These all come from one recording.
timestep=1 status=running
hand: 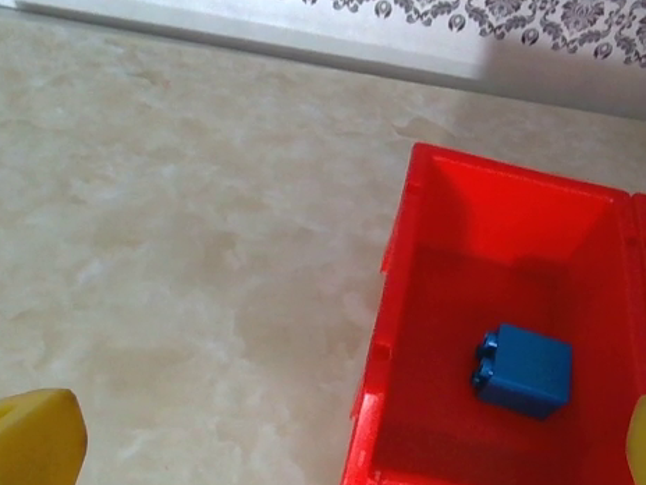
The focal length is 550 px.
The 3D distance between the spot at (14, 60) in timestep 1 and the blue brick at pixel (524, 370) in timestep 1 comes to 17 inches.
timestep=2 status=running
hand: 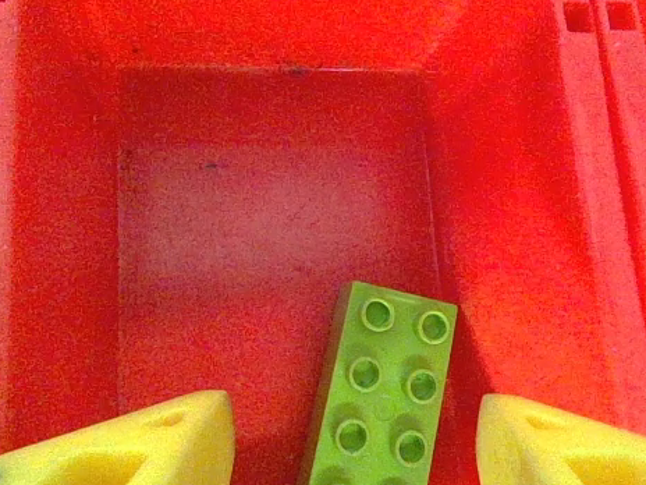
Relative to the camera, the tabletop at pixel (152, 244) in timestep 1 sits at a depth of 13 inches.
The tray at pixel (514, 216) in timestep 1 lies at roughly 12 inches from the camera.
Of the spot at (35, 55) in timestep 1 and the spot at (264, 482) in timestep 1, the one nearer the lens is the spot at (264, 482) in timestep 1.
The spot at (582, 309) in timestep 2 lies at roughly 4 inches from the camera.
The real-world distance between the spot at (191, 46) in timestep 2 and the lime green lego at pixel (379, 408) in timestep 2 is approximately 5 inches.
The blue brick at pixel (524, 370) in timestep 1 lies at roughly 11 inches from the camera.
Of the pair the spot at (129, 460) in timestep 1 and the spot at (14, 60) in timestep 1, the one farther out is the spot at (14, 60) in timestep 1.
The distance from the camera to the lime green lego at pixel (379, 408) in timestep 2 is 6 inches.
